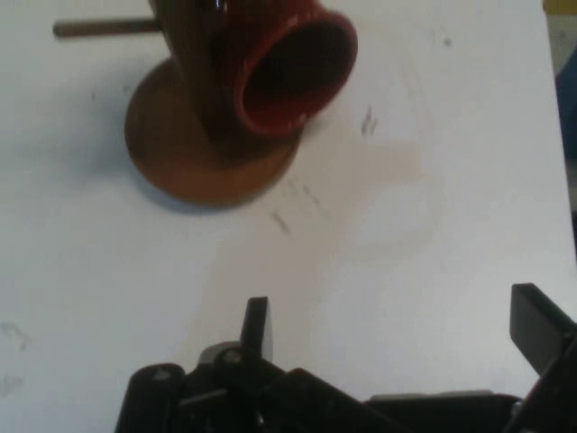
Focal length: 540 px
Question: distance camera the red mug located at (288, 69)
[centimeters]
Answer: The red mug located at (288, 69) appears at a camera distance of 43 centimeters.

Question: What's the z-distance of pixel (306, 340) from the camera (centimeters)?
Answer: Along the camera's viewing axis, pixel (306, 340) is 39 centimeters out.

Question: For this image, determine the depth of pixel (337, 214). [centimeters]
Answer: Pixel (337, 214) is at a depth of 42 centimeters.

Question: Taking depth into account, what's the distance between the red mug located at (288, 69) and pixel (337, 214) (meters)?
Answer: distance from the red mug located at (288, 69) to pixel (337, 214) is roughly 0.12 meters

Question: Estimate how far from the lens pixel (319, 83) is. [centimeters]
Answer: From where the picture was taken, pixel (319, 83) is about 42 centimeters away.

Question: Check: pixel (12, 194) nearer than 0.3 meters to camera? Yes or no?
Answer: no

